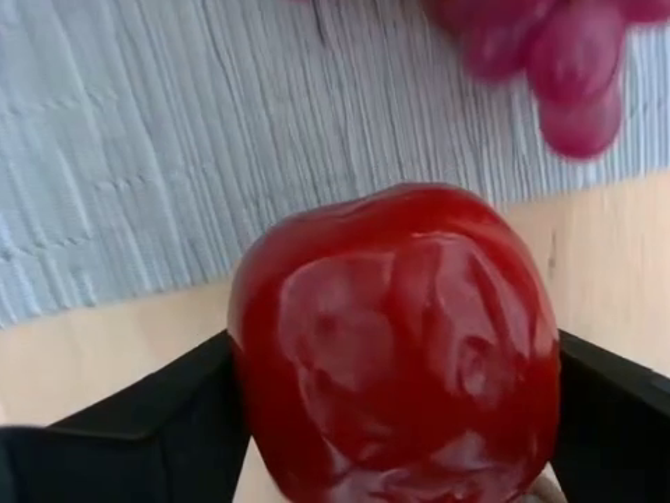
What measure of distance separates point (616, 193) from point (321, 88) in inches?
3.59

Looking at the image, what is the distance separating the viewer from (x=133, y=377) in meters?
0.133

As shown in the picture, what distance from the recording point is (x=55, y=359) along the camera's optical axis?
130 millimetres

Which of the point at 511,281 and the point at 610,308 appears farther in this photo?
the point at 610,308

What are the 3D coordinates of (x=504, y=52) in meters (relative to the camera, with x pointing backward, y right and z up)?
(-0.093, 0.036, 0.042)

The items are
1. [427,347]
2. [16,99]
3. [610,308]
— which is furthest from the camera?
[610,308]

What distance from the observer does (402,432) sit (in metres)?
0.074

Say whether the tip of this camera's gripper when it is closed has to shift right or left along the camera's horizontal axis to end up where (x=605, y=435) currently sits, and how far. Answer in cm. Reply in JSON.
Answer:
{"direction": "right", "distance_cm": 2.9}

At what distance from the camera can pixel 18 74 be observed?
0.370ft

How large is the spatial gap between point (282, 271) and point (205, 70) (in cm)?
6.7

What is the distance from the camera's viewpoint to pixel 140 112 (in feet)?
0.383

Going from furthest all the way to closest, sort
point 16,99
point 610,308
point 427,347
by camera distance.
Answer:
point 610,308 > point 16,99 > point 427,347

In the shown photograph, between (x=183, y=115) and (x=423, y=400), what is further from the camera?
(x=183, y=115)

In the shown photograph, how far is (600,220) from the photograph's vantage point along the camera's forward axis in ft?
0.432

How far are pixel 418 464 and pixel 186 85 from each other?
0.335 ft

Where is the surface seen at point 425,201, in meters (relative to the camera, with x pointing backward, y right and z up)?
(-0.079, 0.016, 0.009)

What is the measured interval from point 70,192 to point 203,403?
3.15 inches

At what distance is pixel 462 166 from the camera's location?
125 mm

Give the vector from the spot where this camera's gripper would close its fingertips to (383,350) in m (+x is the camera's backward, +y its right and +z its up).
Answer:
(0.035, -0.007, 0.004)

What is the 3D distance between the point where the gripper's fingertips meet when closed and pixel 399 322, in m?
0.037

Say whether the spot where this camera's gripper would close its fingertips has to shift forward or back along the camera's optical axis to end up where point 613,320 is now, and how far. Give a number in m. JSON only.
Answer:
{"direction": "forward", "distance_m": 0.031}

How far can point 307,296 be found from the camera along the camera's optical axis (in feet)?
0.244

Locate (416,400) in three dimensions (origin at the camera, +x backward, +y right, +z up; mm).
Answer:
(-74, 14, -25)

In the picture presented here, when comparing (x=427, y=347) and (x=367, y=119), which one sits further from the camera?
(x=367, y=119)

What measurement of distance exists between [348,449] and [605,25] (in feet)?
0.308

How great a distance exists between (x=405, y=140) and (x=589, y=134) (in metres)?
0.045

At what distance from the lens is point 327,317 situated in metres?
0.074
